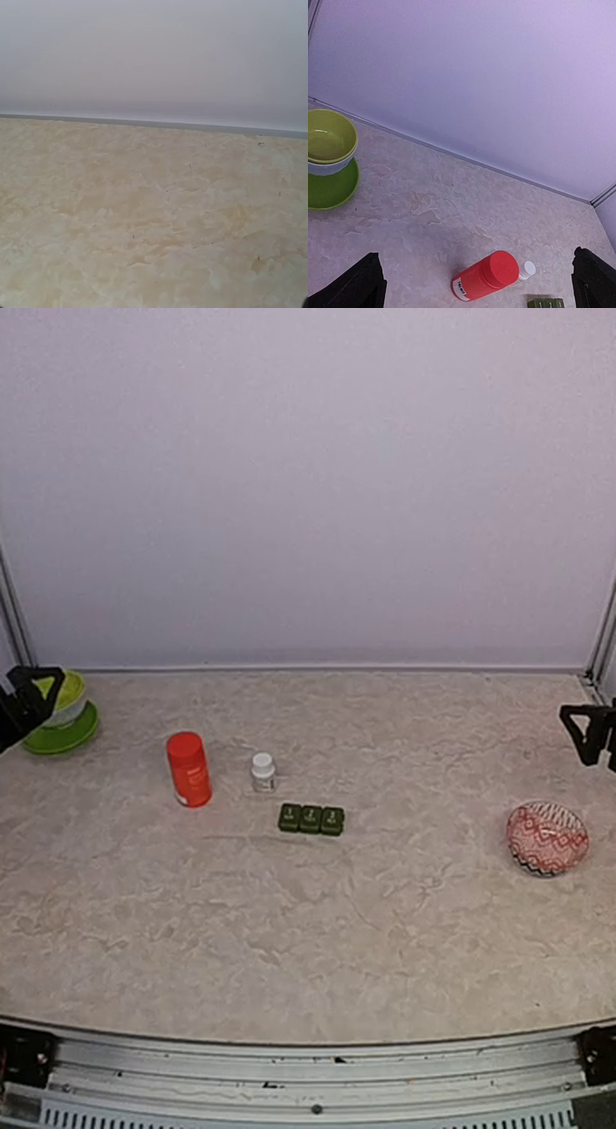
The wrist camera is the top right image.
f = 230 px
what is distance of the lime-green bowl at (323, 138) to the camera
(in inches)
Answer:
That's 13.4 inches.
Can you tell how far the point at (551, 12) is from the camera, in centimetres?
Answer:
The depth is 37.4 centimetres.
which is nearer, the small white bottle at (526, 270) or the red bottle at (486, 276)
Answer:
the red bottle
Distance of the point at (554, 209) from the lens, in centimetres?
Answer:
Around 66.1 centimetres.
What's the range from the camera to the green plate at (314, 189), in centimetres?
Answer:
It's roughly 30.5 centimetres from the lens.
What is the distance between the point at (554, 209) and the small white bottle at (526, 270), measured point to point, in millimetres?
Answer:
Just about 361 millimetres.
